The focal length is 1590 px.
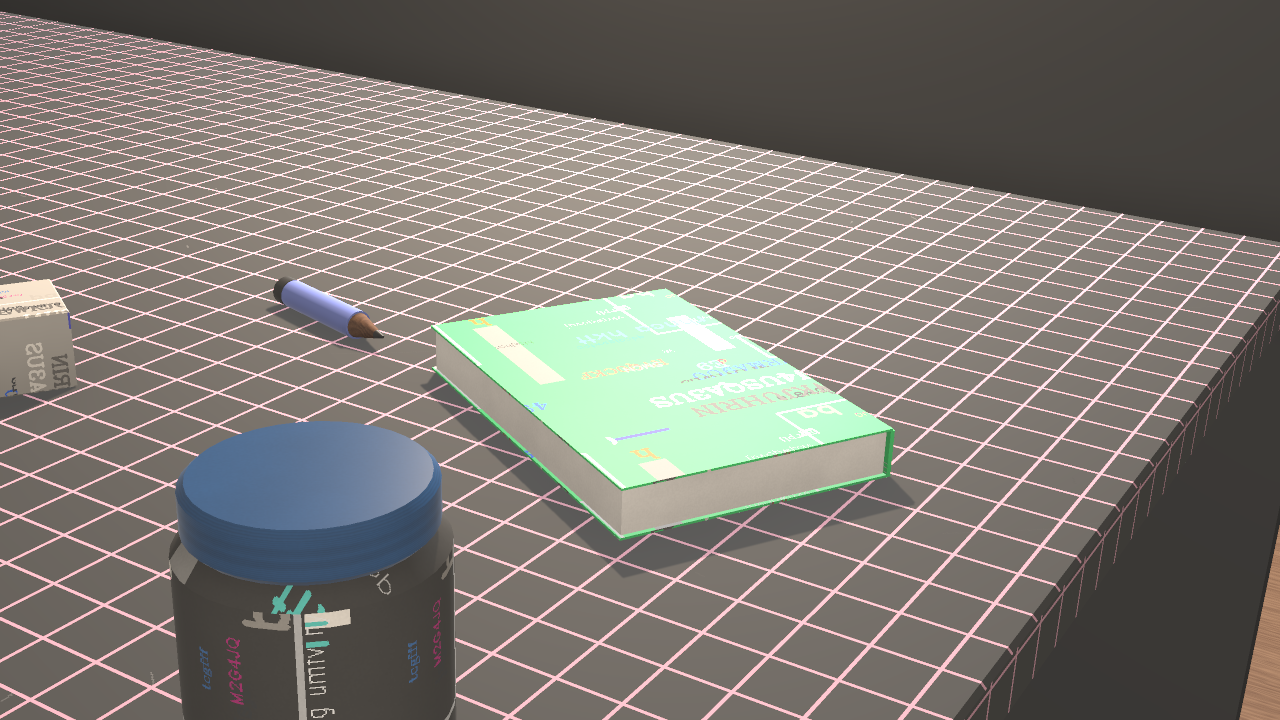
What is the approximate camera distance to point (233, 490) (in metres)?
0.393

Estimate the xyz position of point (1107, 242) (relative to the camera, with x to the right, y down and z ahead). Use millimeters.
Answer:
(281, -71, 953)

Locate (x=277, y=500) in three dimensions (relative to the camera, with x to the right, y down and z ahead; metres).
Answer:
(-0.089, 0.034, 0.389)

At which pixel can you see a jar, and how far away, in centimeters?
(314, 578), 37.8 centimeters

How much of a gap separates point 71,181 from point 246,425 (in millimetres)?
406

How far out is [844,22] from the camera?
1.072 m

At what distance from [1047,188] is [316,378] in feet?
1.737

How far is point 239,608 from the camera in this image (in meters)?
0.380

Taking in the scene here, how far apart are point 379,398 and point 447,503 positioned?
10.7 cm

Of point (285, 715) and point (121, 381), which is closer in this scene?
point (285, 715)

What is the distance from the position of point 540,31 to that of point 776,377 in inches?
23.42

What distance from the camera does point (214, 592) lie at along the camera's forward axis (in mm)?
383

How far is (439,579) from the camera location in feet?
1.318

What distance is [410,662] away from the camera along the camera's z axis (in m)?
0.398

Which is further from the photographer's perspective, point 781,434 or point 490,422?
point 490,422

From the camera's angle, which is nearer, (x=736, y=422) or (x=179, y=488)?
(x=179, y=488)

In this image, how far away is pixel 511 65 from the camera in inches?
48.36

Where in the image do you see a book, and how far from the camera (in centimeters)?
[658,410], 64.8 centimeters

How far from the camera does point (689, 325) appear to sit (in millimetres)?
740
